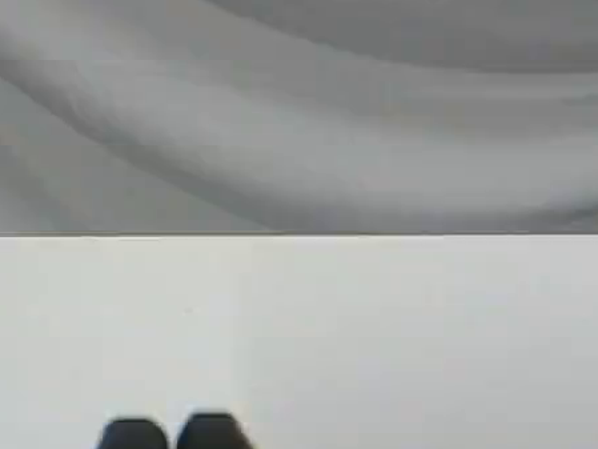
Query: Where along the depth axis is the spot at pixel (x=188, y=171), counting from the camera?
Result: 54.4in.
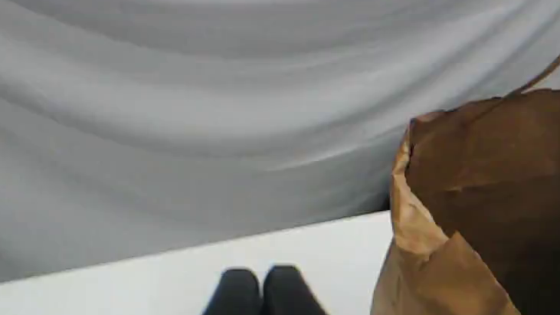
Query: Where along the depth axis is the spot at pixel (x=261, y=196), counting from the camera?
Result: 63.0in.
